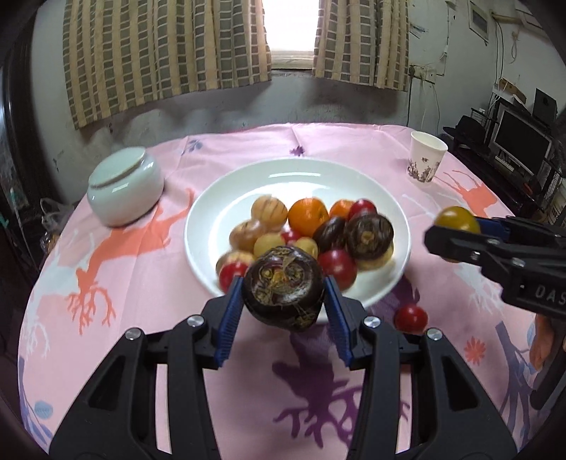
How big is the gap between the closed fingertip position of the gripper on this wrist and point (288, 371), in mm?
84

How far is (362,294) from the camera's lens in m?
0.180

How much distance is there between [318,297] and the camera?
4.15 inches

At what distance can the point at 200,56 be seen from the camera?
1.688 ft

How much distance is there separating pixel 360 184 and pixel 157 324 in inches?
11.95

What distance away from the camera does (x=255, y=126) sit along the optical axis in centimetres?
89.3

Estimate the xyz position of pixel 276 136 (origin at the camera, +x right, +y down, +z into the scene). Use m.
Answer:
(-0.014, -0.194, 0.451)

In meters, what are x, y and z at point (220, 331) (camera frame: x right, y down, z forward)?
(-0.023, 0.040, 0.073)

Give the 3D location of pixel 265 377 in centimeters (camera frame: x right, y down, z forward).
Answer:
(-1.4, 12.1, 14.1)

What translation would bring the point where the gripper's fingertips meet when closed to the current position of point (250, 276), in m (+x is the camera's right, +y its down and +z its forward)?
(-0.016, -0.008, -0.020)

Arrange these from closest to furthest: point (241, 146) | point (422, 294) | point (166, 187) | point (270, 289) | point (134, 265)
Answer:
point (270, 289)
point (422, 294)
point (134, 265)
point (166, 187)
point (241, 146)

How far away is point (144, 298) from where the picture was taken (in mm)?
185

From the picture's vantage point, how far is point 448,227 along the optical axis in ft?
0.340

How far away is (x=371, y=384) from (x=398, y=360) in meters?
0.014

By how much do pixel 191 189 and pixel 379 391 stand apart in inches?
13.21

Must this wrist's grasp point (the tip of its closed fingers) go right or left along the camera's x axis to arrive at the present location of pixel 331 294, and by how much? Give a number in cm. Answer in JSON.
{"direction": "right", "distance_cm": 2.4}

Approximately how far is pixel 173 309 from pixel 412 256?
0.884 feet

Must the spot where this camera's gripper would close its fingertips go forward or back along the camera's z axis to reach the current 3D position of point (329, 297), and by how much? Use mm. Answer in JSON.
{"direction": "back", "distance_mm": 27}

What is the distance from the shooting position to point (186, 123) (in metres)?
0.805

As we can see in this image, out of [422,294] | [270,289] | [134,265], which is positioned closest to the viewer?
[270,289]

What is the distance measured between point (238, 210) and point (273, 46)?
0.831 m

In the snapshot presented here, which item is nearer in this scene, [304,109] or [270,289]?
[270,289]

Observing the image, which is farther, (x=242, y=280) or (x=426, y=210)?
(x=426, y=210)

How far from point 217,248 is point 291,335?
12.2 cm

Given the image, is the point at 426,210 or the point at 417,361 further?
the point at 426,210

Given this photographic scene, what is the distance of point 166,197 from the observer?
310mm

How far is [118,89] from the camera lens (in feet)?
1.832
